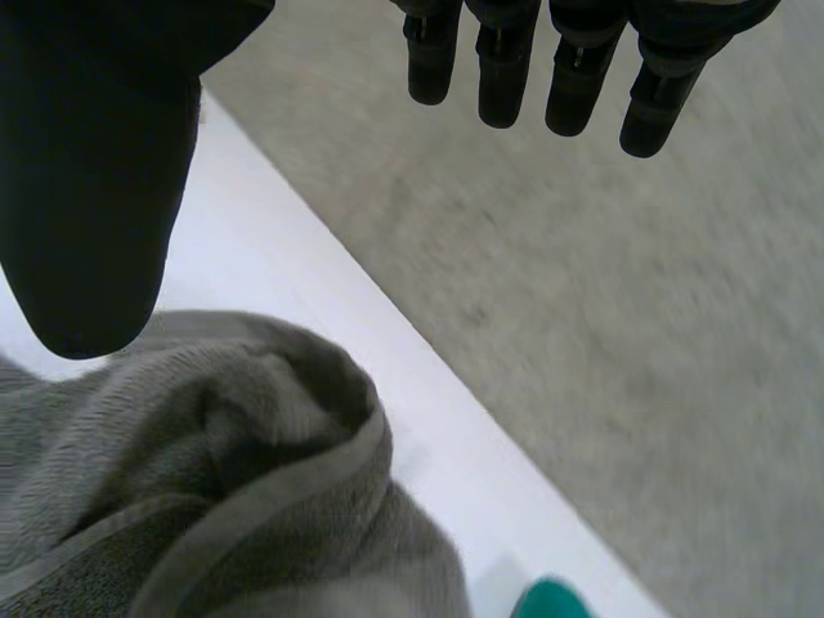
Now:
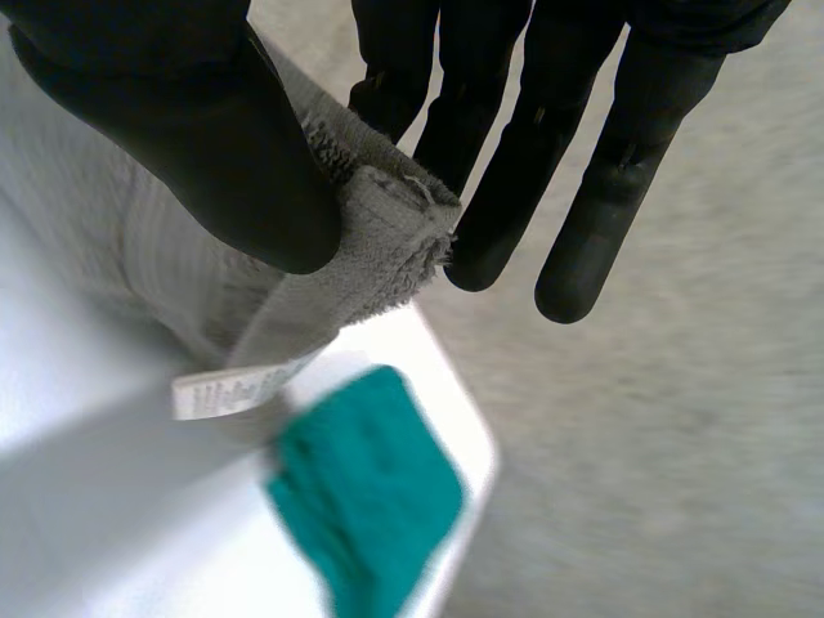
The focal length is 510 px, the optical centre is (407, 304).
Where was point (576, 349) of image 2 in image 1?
[768, 496]
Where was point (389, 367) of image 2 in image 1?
[552, 580]
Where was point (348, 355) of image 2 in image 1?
[495, 573]
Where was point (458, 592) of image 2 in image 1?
out of view
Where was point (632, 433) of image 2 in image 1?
out of view
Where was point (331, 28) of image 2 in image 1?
[386, 183]
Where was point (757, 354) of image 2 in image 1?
out of view
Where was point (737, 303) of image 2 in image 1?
out of view
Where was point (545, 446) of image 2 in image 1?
out of view
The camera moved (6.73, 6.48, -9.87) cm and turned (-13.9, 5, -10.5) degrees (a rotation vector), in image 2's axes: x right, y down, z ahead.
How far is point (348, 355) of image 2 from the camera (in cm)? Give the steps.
Same point in image 1: (495, 573)
Lens distortion: small
Corrected for the turn = (495, 573) rotated by (13.9, -5, 10.5) degrees = (409, 436)
Shift in y = 436 - 355 = 81 px
Pixels from centre = 436 - 304 = 132 px
Depth = (focal length · move down - pixels from centre · move ahead) / shift = (510 · 6.48 - 132 · (-9.87)) / 81 = (3304.8 - (-1302.84)) / 81 = 4607.64 / 81 = 56.9 cm
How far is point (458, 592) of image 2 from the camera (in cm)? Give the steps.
Same point in image 1: out of view, so can't triangulate
Depth ≈ 88.3 cm
